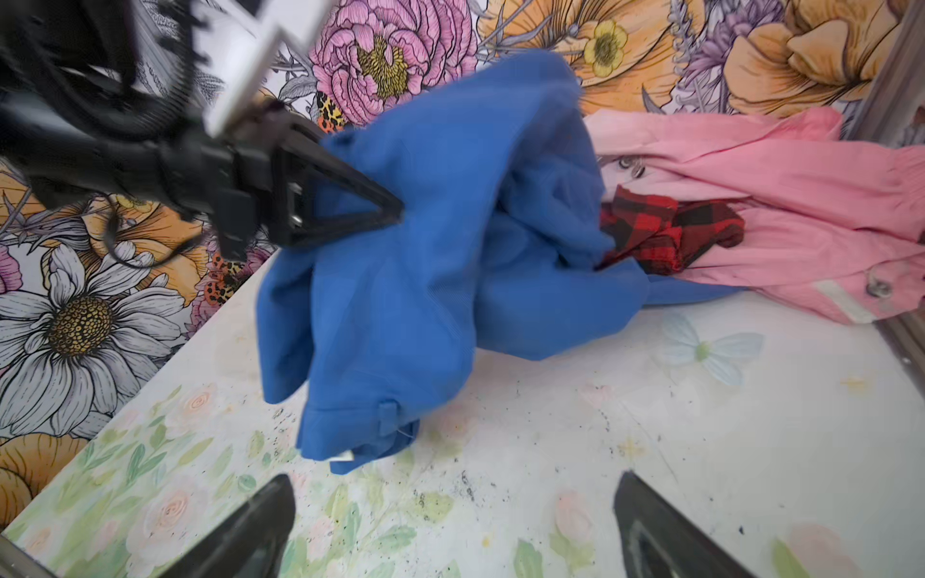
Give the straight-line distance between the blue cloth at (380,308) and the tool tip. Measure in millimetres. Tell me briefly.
Looks like 151 mm.
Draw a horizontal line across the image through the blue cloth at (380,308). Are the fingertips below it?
Yes.
